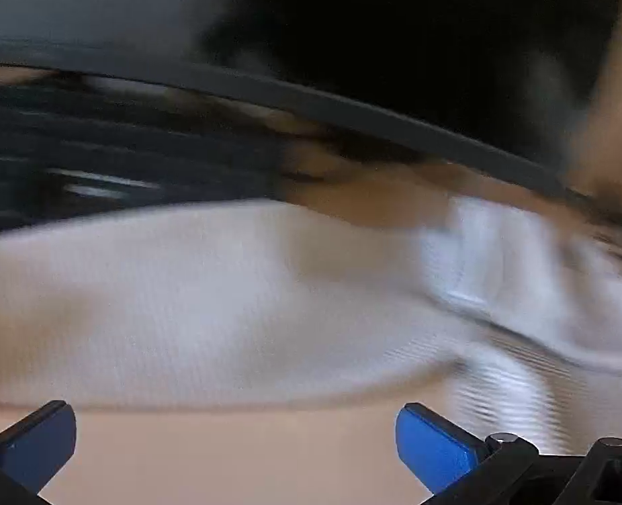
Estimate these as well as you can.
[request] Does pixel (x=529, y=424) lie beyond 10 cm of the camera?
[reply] yes
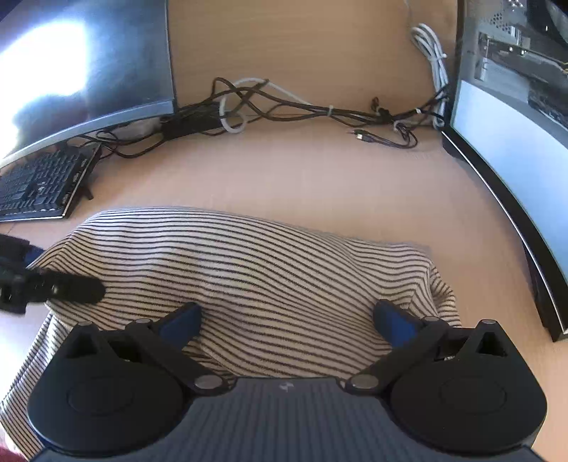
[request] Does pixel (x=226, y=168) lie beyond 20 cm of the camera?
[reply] yes
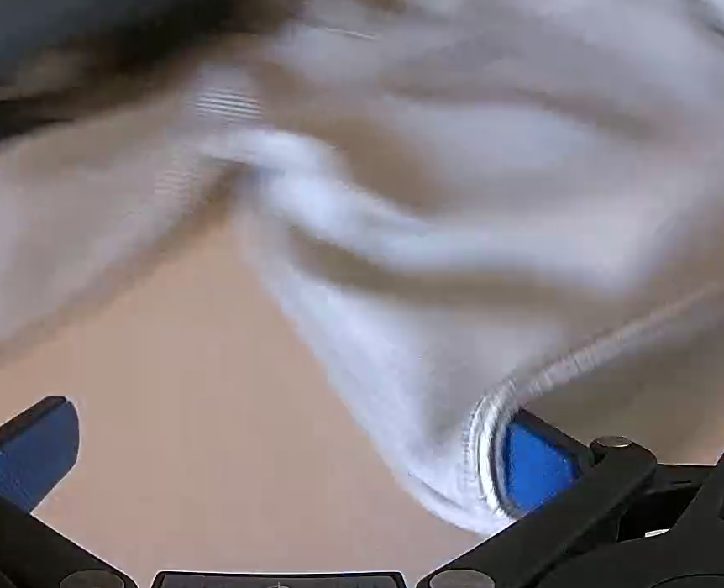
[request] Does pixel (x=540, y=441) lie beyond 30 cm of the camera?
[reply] no
